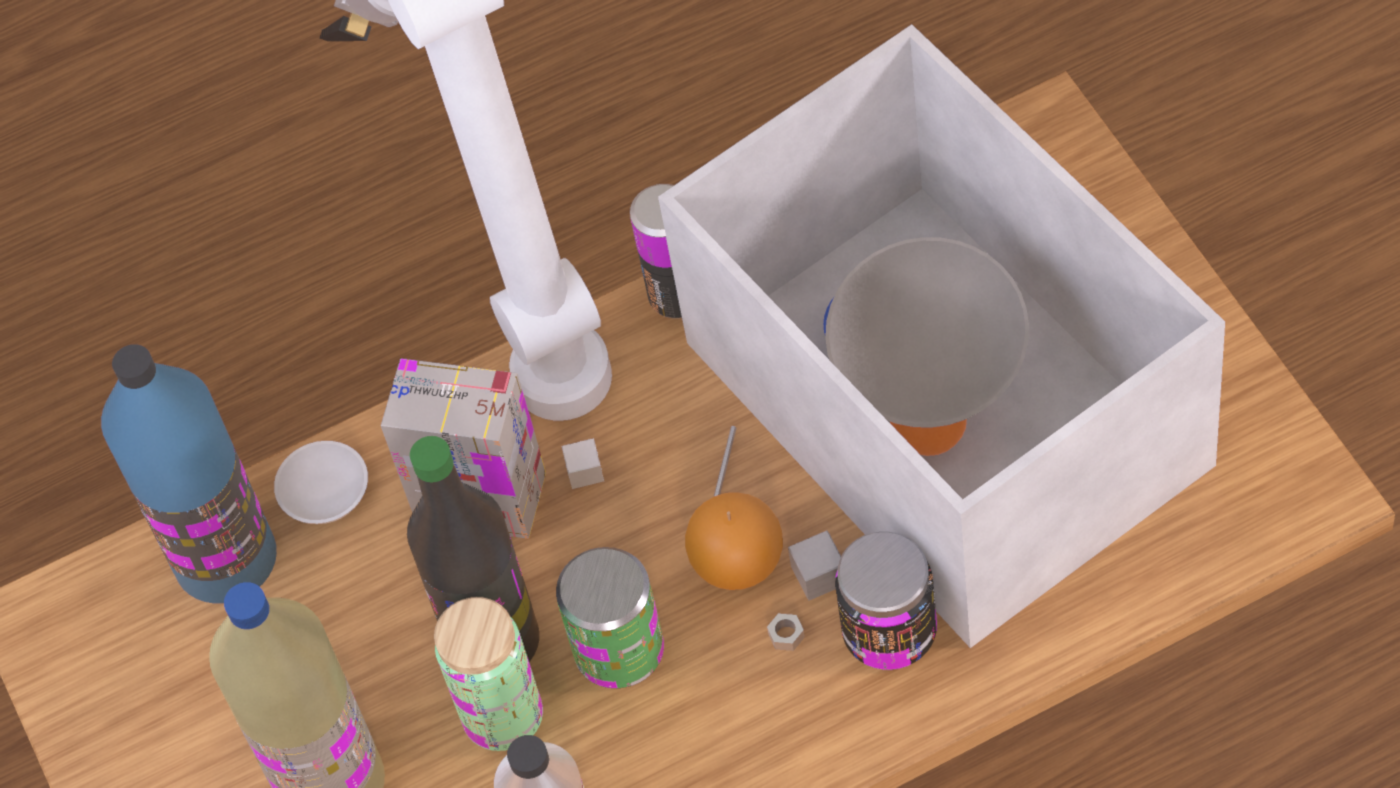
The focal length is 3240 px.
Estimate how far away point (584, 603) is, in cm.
253.0
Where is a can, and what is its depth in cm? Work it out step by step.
Pixel: (610, 617)
Opposite edges: (565, 629), (655, 606)
Apparent size = √((655 − 565)² + (629 − 606)²) = 93 px
Real size ≈ 7.3 cm
Distance = focal length × real size / apparent size = 3240 × 7.3 / 93 = 254.3 cm
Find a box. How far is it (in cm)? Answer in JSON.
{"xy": [471, 431], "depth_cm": 256.2}
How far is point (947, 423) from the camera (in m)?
2.591
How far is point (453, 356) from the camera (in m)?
3.694
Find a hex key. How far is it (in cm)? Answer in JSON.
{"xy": [725, 461], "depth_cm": 270.6}
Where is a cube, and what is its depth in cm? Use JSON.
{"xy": [582, 463], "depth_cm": 269.3}
